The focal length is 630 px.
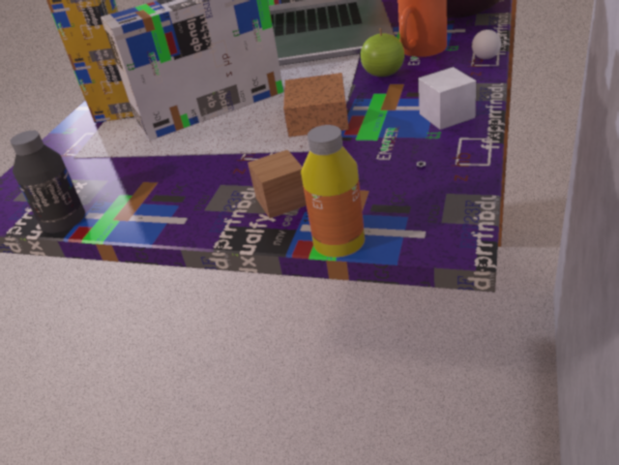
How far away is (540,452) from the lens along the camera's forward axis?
122.0 cm

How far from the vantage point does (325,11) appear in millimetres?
1122

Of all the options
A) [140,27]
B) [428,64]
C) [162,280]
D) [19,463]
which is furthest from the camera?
[162,280]

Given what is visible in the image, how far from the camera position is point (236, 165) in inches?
30.29

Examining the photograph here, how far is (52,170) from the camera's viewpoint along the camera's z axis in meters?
0.67

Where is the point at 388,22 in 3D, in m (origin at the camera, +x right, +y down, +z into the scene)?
(0.130, -0.347, 1.038)

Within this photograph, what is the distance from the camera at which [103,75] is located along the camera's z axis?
872mm

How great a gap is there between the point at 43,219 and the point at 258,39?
369 millimetres

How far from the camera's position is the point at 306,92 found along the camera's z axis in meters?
0.81

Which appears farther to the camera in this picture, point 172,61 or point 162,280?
point 162,280

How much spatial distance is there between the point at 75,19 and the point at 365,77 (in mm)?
403

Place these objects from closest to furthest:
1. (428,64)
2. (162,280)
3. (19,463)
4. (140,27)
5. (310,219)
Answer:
(310,219)
(140,27)
(428,64)
(19,463)
(162,280)

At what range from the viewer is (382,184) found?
2.274 ft

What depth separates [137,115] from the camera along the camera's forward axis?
2.787 ft

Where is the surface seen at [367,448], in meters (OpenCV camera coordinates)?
(0.117, 0.439, 1.280)

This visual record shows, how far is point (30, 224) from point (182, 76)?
269 mm

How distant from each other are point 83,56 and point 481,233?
58.7cm

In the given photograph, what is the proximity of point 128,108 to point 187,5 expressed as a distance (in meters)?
0.19

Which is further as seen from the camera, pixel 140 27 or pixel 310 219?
pixel 140 27

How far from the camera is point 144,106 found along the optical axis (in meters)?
0.82

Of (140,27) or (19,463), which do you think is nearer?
(140,27)

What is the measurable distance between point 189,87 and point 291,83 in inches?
5.40

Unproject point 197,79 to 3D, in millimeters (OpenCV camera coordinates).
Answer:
(-149, -203, 838)
